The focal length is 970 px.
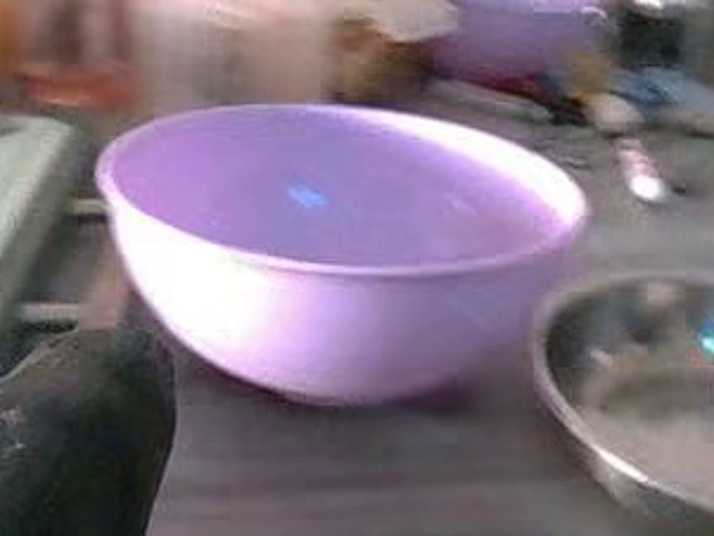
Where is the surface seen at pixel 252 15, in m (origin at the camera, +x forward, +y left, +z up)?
(0.408, 0.043, 0.104)

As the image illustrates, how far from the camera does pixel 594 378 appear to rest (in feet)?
0.903

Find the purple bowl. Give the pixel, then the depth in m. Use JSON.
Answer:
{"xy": [335, 235], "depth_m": 0.325}

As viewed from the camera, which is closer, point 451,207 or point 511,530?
point 511,530

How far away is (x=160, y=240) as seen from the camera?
0.238 meters

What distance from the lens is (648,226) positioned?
0.439 m

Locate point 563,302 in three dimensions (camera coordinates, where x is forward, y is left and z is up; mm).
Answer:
(291, -63, -11)

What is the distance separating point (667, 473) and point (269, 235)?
14.7 cm

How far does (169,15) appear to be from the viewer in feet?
1.322

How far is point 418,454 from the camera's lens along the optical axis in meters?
0.258

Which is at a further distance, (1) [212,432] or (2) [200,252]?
(1) [212,432]

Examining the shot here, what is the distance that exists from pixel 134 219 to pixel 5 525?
0.614 ft

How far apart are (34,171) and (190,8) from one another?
91 millimetres

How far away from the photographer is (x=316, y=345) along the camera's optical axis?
0.238 m

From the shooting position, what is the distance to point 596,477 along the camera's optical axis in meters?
0.242

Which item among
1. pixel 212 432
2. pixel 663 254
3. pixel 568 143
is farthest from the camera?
pixel 568 143

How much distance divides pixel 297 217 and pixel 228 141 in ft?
0.110

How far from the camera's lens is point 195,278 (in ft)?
0.781
